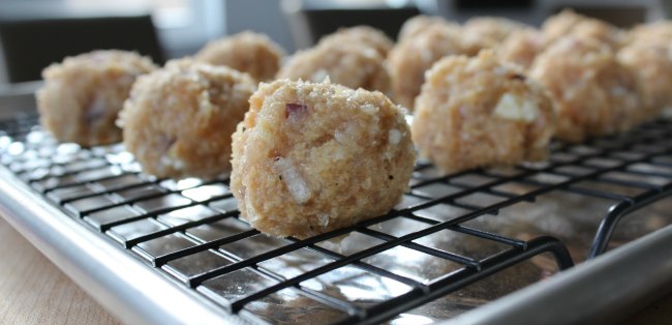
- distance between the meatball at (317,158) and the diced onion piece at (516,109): 8.1 cm.
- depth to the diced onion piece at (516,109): 28.9 cm.
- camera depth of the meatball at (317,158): 22.9 cm.
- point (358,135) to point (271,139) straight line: 1.9 cm.
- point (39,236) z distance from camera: 22.6 cm.
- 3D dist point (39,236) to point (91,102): 11.3 cm.
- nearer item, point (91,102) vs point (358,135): Point (358,135).
